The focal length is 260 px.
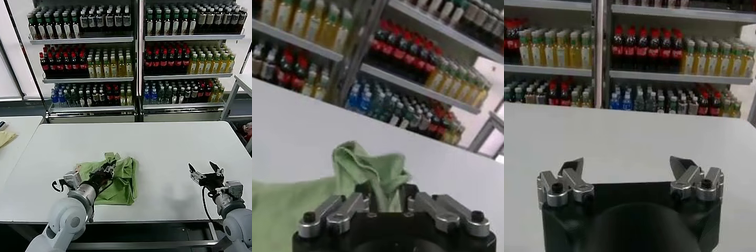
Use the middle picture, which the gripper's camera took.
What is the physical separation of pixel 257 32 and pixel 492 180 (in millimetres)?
1366

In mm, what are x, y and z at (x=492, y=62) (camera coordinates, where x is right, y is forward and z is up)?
(768, 1743, 430)

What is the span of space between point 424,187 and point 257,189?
0.294m

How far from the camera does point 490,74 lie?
5.704ft

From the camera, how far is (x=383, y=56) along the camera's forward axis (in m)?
1.395

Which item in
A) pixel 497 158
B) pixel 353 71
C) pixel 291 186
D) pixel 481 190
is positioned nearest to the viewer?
pixel 291 186

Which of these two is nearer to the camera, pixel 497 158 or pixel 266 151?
pixel 266 151

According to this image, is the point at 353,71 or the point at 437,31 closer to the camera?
the point at 353,71

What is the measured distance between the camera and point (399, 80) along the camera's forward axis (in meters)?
1.429

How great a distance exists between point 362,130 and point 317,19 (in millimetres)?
887

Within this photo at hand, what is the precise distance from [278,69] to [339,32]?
1.176 ft

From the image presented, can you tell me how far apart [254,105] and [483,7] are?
4.552ft

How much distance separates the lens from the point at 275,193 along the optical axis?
0.297 meters

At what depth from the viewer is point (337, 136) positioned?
1.579ft

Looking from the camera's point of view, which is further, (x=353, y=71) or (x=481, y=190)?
(x=353, y=71)

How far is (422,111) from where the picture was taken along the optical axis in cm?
165.6

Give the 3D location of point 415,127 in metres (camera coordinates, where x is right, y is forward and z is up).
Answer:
(0.237, 1.635, -0.012)

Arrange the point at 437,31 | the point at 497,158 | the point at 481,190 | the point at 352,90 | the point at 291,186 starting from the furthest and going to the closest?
1. the point at 497,158
2. the point at 437,31
3. the point at 352,90
4. the point at 481,190
5. the point at 291,186

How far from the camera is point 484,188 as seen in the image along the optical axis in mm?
587

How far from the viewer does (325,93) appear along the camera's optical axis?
1.391m

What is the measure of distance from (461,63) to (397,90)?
1.478 feet

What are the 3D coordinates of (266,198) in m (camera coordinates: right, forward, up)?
(-0.128, 0.288, -0.083)

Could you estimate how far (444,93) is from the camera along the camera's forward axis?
1.576 meters
